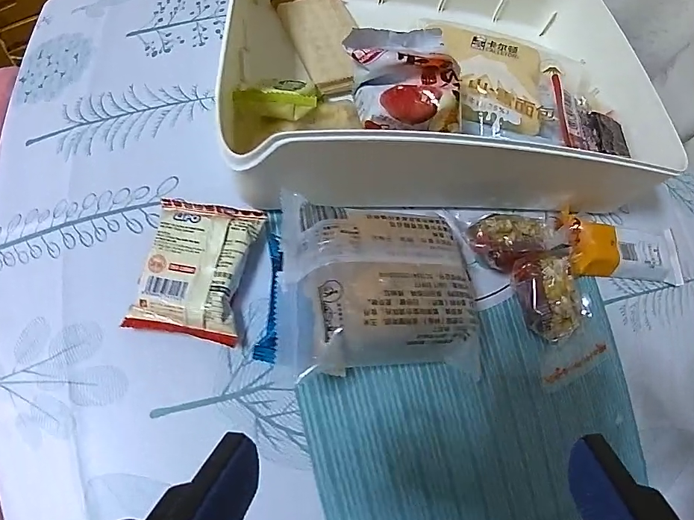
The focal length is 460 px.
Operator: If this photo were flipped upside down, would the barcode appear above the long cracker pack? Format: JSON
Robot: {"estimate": "yes"}
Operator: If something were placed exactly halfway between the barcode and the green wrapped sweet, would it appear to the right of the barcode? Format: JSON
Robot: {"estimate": "yes"}
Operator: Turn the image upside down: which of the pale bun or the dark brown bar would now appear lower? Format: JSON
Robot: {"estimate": "the dark brown bar"}
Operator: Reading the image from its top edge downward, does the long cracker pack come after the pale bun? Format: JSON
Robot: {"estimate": "no"}
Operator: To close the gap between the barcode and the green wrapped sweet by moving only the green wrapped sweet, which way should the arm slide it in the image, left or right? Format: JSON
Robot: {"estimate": "left"}
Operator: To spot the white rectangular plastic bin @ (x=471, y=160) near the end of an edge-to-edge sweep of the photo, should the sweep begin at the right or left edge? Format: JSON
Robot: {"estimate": "left"}
